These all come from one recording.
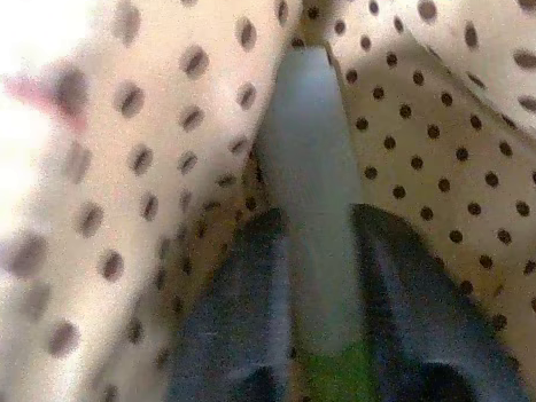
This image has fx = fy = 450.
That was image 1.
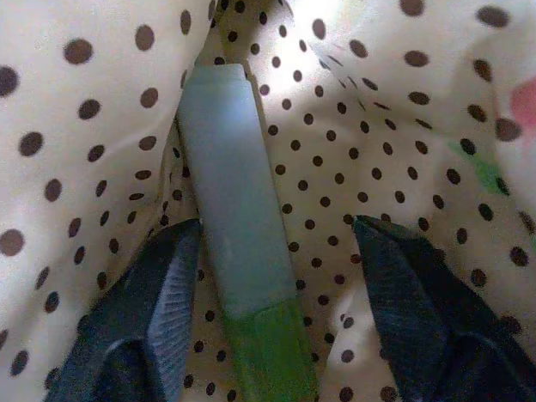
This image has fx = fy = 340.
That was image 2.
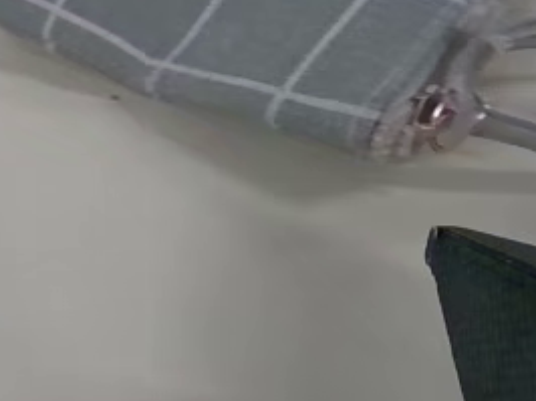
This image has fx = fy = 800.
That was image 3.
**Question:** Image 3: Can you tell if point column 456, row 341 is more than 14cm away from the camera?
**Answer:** No.

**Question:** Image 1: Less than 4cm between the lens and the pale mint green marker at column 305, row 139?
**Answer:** No.

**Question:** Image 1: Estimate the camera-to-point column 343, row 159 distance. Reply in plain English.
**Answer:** Its depth is about 10.2cm.

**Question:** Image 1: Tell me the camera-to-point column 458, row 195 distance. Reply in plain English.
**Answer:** It's 10.8cm away.

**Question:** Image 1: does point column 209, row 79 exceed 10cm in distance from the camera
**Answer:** No.

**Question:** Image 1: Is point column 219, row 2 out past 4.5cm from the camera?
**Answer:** Yes.

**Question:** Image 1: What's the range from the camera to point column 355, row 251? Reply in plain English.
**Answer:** It's 9.2cm away.

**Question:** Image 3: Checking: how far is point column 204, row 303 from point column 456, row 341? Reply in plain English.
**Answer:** The distance is about 5.1cm.

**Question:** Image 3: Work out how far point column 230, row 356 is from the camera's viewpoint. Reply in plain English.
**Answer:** 12.8cm.

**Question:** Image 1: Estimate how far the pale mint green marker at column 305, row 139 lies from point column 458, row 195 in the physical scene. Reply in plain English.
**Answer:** It's about 4.0cm.

